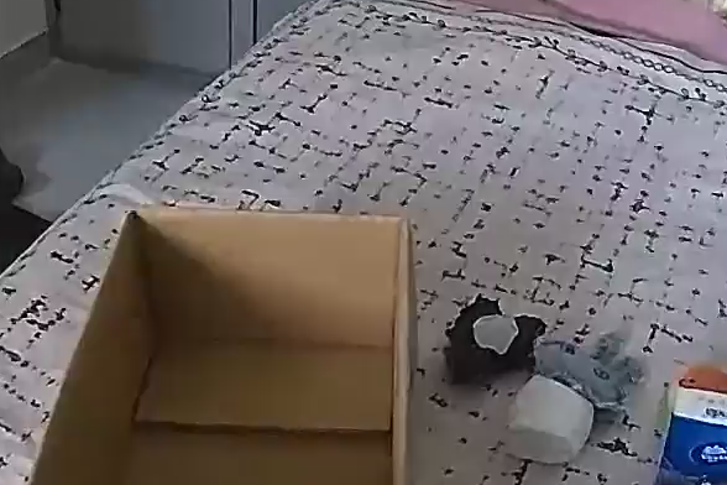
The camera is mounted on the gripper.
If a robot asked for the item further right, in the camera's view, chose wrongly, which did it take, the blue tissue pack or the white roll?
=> The white roll.
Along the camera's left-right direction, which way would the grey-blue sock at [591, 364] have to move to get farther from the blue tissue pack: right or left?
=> Left.
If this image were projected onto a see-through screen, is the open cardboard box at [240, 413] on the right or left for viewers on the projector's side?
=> Left.
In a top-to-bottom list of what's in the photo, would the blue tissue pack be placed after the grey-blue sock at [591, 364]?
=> Yes.
